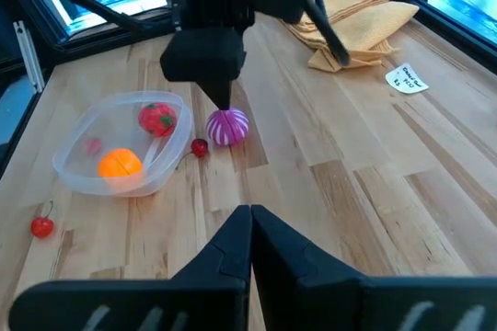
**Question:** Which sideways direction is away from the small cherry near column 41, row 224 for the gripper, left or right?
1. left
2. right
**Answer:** 2

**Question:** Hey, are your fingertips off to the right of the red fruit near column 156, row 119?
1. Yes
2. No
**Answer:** 1

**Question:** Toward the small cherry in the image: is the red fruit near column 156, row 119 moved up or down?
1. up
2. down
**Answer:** 2

